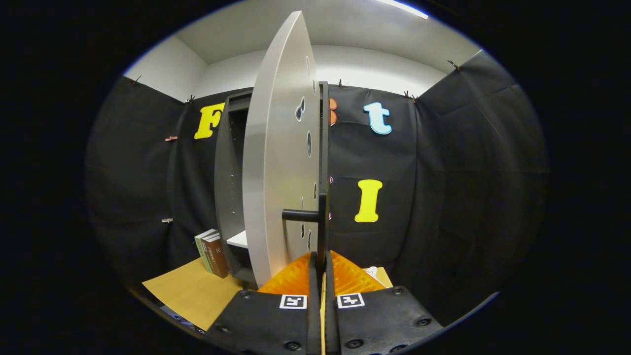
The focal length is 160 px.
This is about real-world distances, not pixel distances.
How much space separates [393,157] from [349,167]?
28.2 centimetres

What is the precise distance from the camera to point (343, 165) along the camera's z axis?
2.660 feet

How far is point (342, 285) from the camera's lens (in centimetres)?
7.7

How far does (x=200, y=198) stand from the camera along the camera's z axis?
2.795 feet

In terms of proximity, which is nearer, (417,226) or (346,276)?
(346,276)

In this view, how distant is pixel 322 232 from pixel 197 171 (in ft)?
3.574

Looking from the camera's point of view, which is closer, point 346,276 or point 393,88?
point 346,276

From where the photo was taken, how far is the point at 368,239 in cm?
85.6

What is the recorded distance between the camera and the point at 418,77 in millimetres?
887

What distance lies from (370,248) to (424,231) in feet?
1.210

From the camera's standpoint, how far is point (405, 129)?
855 mm

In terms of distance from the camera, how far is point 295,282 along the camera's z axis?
0.275 ft

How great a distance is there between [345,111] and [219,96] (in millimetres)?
888

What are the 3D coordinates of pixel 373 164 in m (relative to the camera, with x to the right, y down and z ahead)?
(0.289, -0.121, 0.837)

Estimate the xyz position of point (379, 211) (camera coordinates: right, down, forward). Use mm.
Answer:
(333, 176, 854)

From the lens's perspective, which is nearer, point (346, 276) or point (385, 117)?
point (346, 276)

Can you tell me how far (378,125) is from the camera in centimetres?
82.9
